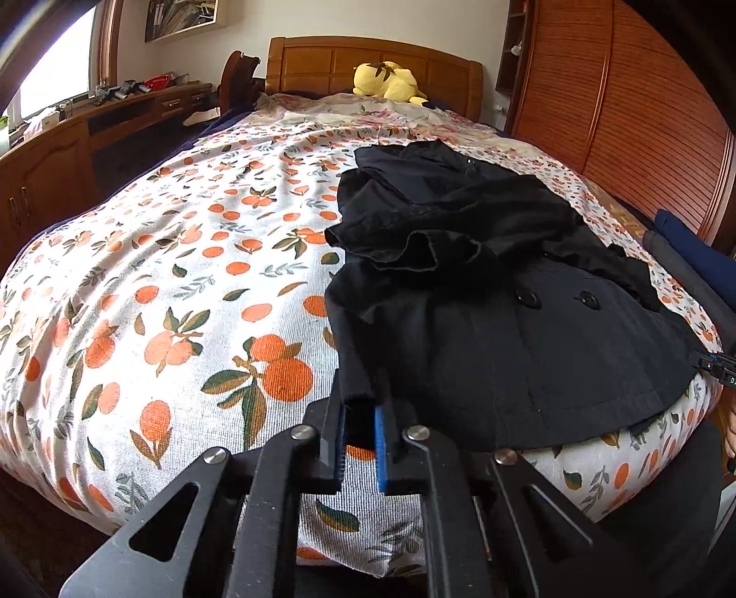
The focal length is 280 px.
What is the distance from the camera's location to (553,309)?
0.199m

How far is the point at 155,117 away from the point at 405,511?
1.582m

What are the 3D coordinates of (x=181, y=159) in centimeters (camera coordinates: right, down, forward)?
(-35.5, -29.9, 42.4)

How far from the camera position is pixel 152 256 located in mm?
209

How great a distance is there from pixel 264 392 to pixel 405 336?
3.17 inches

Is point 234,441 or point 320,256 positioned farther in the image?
point 320,256

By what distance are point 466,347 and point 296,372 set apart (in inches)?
3.77

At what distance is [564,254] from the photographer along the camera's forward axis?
10.56 inches

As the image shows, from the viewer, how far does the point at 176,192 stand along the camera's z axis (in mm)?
345

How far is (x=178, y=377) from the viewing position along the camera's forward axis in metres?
0.119

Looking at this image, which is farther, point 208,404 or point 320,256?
point 320,256

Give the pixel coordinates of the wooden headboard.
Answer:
(322, 60)

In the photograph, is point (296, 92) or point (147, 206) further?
point (296, 92)

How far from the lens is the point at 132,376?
4.59 inches

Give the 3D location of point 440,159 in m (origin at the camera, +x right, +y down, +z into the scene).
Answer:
(0.164, -0.303, 0.499)

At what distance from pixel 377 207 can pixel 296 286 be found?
0.146 m

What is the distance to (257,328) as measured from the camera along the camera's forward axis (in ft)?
0.502

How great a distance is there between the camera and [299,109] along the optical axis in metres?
1.079
